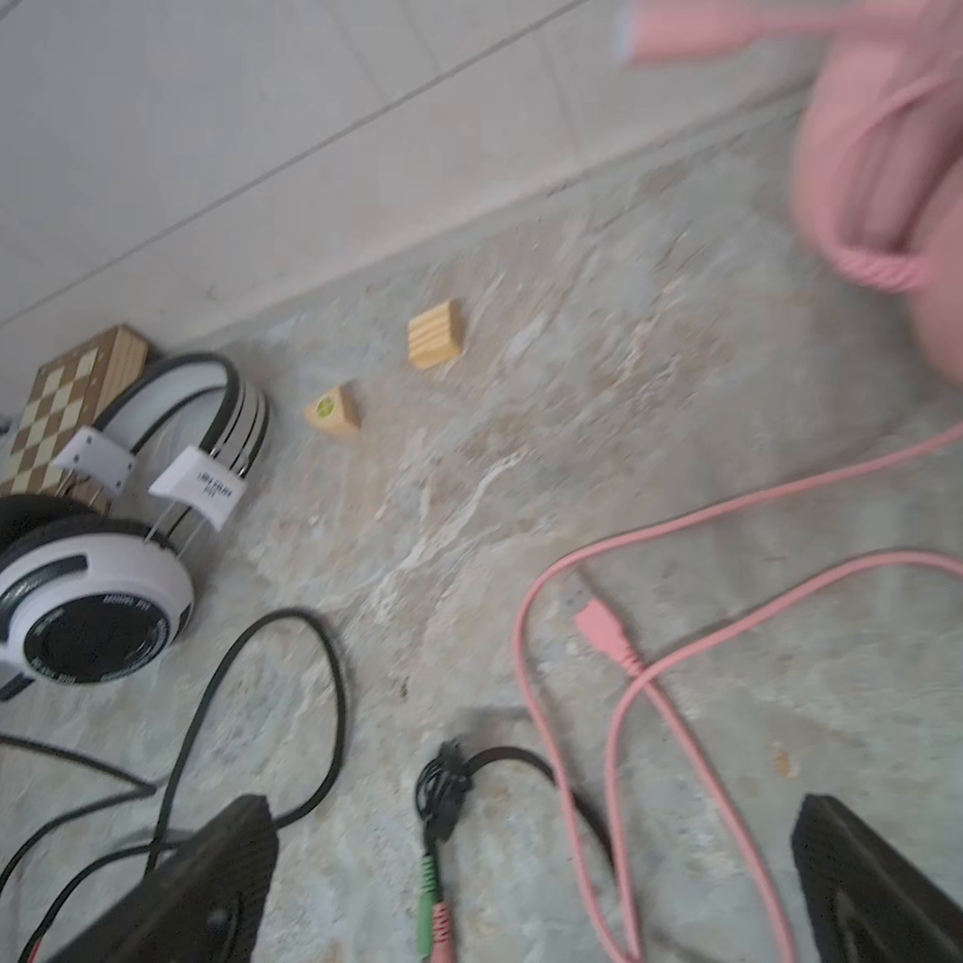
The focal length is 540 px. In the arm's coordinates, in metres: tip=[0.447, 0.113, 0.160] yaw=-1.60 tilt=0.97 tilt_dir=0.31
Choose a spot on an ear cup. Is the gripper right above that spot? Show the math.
Ear cup: pixel (9, 516)
Going straight down, the gripper lands at: (680, 800)
Error right in the image: about -0.381 m
Error up in the image: about 0.152 m
Image right, in the arm's axes = (cos(yaw), sin(yaw)) = (cos(-1.60), sin(-1.60)) = (-0.029, -1.000)
Image up, in the arm's axes = (-sin(yaw), cos(yaw)) = (1.000, -0.029)
Move = error right * image right + error up * image up = -0.381 * (-0.029, -1.000) + 0.152 * (1.000, -0.029) = (0.163, 0.377) m
Goal = tip + move = (0.447, 0.113) + (0.163, 0.377) = (0.610, 0.490) m
Distance to move = sqrt(0.163^2 + 0.377^2) = 0.411 m
Lined up (within 0.02 m)? 0.411 >= 0.02, so no
